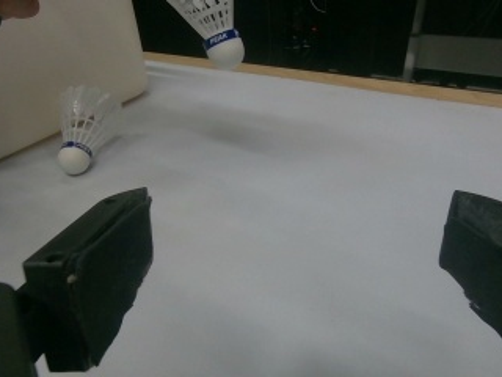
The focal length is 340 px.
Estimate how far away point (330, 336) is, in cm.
17.2
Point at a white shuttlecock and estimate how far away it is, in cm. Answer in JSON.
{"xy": [90, 106], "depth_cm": 31.3}
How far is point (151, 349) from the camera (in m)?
0.172
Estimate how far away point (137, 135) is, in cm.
35.7
